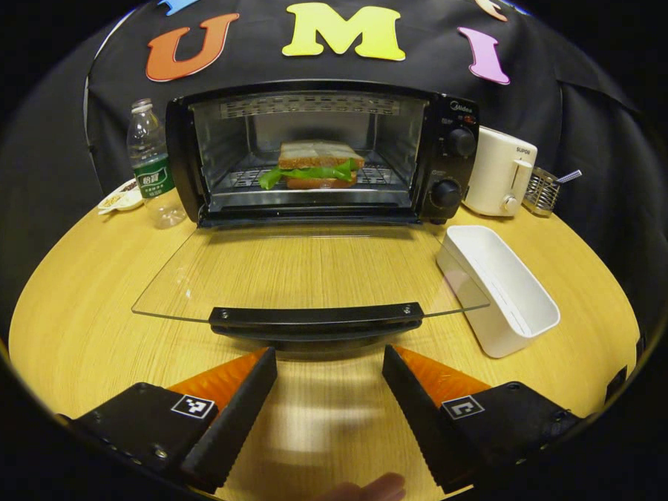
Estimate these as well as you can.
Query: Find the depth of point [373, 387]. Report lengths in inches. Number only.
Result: 5.4
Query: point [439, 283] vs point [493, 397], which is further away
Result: point [439, 283]
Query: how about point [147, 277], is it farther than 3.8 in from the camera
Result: yes
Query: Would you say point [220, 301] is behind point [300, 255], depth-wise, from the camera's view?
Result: no
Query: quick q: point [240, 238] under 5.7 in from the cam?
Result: no
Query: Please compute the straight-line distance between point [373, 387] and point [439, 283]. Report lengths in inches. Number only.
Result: 4.9
